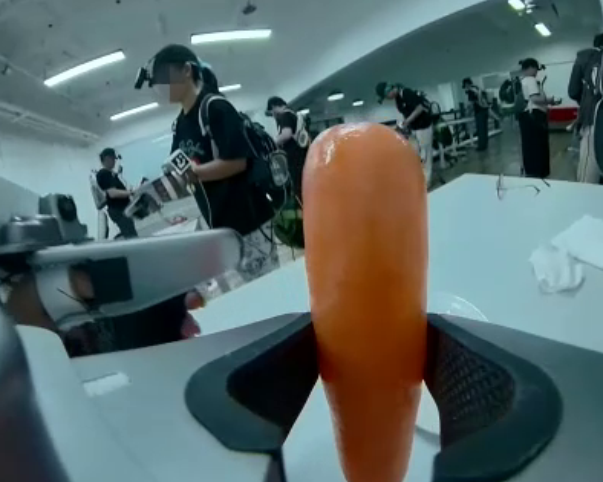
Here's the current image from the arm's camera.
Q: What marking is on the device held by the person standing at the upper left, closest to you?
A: It has a square black-and-white marker on it.
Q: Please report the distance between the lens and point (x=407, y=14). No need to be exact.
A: 1747 millimetres
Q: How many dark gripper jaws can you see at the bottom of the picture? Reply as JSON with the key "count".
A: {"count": 2}
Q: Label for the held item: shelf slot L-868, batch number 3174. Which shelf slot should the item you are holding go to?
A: It should go to shelf slot L-868.
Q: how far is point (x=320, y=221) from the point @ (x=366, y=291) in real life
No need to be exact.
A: 28 millimetres
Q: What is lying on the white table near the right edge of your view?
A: It is a crumpled white item that looks like tissue or paper.
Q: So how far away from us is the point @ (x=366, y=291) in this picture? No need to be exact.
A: 76 millimetres
